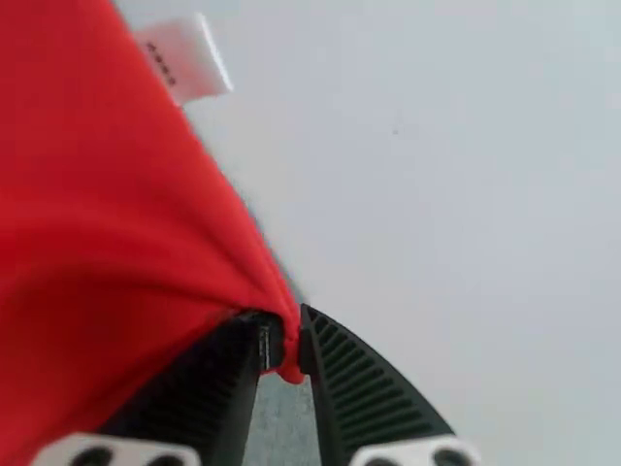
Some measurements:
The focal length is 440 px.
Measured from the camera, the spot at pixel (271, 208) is 32.2 cm away.
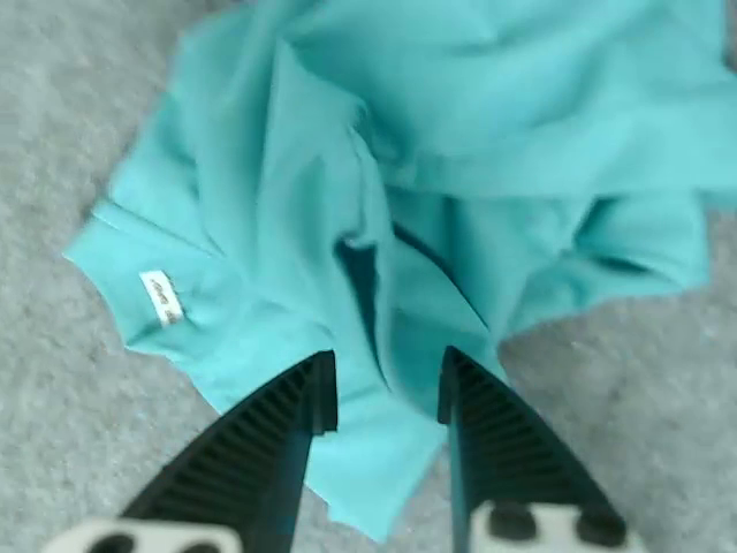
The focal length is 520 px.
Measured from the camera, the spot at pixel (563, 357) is 21.3 cm away.
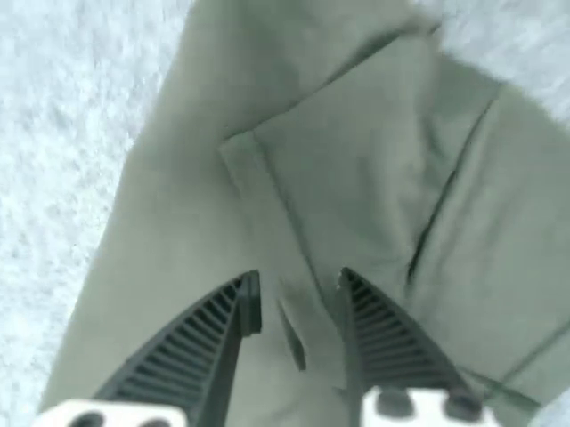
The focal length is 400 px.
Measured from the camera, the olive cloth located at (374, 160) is 17.8 cm away.
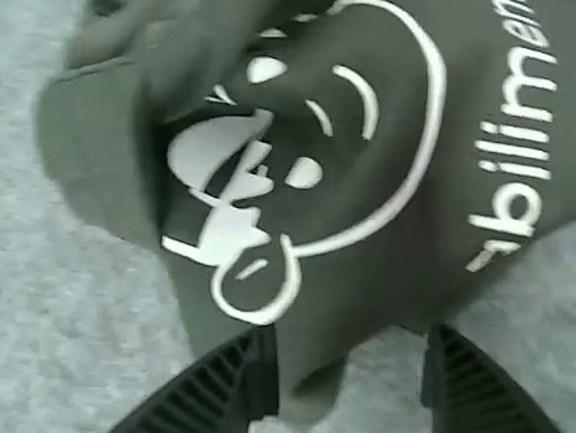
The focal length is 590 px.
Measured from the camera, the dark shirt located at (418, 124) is 15.0 cm away.
